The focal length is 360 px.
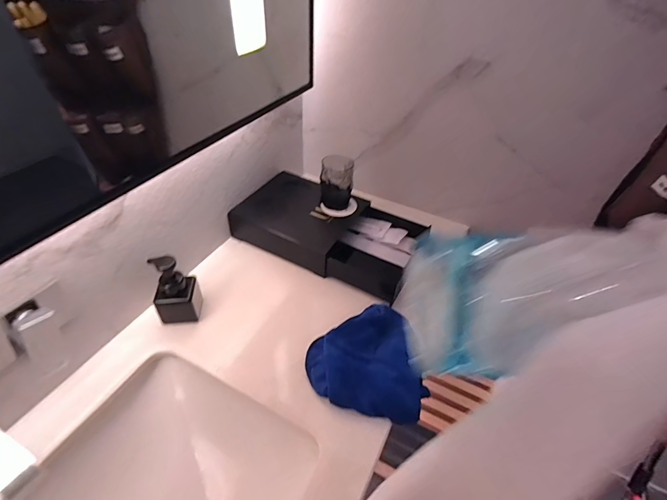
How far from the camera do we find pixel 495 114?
0.759 m

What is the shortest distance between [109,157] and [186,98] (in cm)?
37.9

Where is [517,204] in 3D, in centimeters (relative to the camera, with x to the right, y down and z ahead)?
(43.5, -10.8, 85.8)

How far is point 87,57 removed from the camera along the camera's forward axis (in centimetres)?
106.7

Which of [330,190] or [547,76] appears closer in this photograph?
[547,76]

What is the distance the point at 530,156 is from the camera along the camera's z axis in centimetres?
77.3

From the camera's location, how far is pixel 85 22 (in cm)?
100.4

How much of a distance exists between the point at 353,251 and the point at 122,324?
0.484m

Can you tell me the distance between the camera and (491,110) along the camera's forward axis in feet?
2.487

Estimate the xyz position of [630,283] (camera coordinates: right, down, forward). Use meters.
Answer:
(0.122, 0.014, 0.150)

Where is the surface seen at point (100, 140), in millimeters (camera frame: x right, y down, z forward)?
(-817, -384, 1267)

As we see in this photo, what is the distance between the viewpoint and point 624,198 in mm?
703

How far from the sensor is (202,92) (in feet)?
3.974

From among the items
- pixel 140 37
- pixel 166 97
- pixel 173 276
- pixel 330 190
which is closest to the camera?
pixel 173 276

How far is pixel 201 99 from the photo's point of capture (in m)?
1.222

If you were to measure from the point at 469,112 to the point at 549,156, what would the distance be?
18.9 cm

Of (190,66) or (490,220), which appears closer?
(490,220)

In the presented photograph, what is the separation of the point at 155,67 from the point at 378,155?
2.536ft

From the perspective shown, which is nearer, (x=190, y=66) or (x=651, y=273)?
(x=651, y=273)

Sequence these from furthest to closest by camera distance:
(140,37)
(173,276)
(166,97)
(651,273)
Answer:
(166,97) > (140,37) > (173,276) > (651,273)

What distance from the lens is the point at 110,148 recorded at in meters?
1.294

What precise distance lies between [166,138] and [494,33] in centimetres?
107.7

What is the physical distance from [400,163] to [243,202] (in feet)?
1.364
